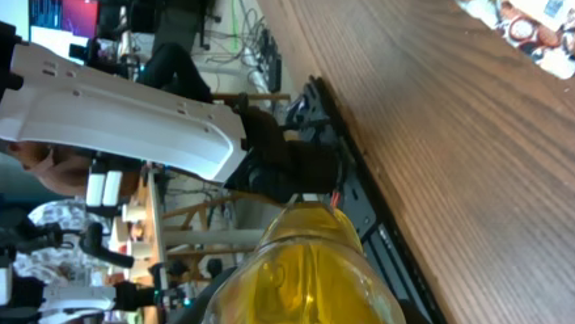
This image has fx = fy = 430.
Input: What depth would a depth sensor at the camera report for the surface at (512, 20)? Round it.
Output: about 0.32 metres
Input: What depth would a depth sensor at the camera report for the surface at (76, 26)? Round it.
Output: about 3.46 metres
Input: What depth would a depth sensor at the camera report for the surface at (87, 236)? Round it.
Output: about 1.14 metres
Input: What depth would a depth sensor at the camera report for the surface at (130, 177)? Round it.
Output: about 2.15 metres
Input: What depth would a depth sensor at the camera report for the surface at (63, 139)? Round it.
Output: about 0.35 metres
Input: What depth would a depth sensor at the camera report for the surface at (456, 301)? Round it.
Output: about 0.37 metres
